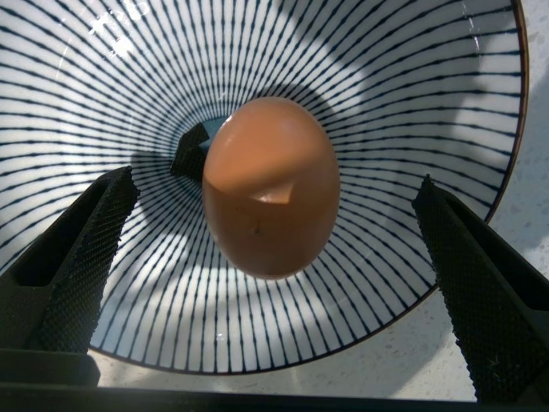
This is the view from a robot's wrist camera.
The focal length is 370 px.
depth reading for the point at 148,59 ... 12.0 centimeters
the striped bowl at 43,86 observed depth ... 11.3 centimeters
extra depth of the point at 298,350 over the point at 229,151 ... 5.2 centimeters
which nearer the point at 218,361 vs the point at 4,148 ... the point at 4,148
sensor-to-egg at 270,188 distance ... 11.0 centimeters
nearer to lens (the point at 354,376 / the point at 101,148) ... the point at 101,148
